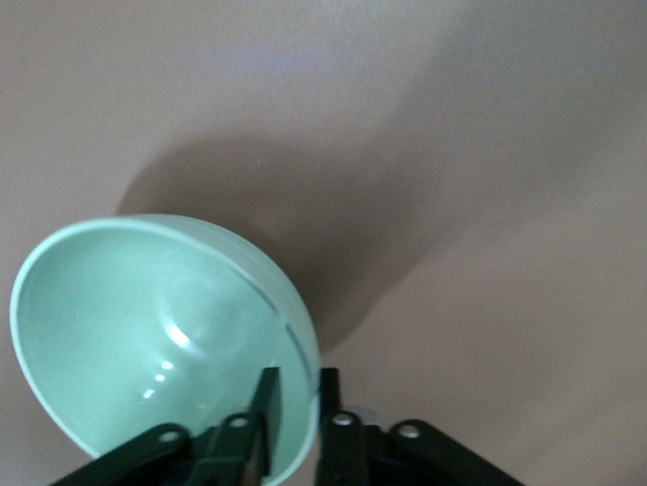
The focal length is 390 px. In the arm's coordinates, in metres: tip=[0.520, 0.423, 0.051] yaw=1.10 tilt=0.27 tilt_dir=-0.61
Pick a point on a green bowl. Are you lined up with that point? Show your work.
Green bowl: at (152, 319)
Going straight down, the gripper lands at: (300, 381)
Error right in the image ≈ -0.073 m
Error up in the image ≈ 0.016 m
Image right, in the arm's axes = (cos(yaw), sin(yaw)) = (cos(1.10), sin(1.10)) = (0.454, 0.891)
Image up, in the arm's axes = (-sin(yaw), cos(yaw)) = (-0.891, 0.454)
Move = error right × image right + error up × image up = -0.073 × (0.454, 0.891) + 0.016 × (-0.891, 0.454) = (-0.047, -0.058) m
Target = tip + move = (0.520, 0.423) + (-0.047, -0.058) = (0.473, 0.365) m
Length of the move = √((-0.047)² + (-0.058)²) = 0.075 m
Lined up (within 0.02 m)? 0.075 ≥ 0.02, so no
